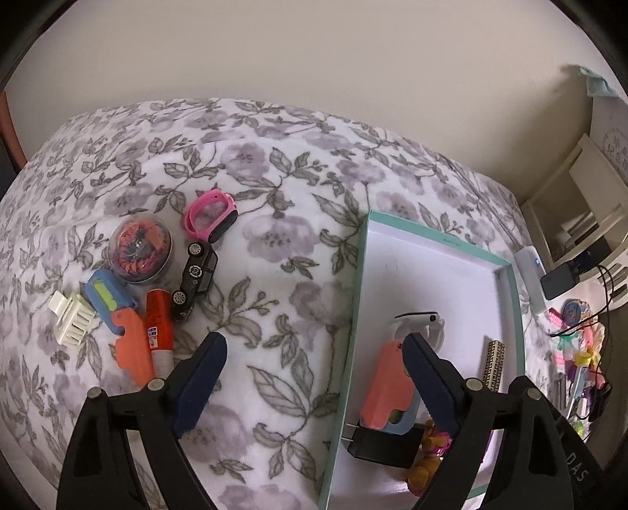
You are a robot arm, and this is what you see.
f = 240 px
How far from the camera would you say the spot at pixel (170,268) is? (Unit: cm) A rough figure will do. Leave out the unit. 21
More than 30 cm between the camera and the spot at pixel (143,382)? Nope.
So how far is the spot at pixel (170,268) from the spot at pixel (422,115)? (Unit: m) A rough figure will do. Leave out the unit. 0.48
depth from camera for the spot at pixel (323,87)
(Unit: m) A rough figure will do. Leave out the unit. 0.35
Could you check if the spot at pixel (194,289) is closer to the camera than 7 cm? Nope.
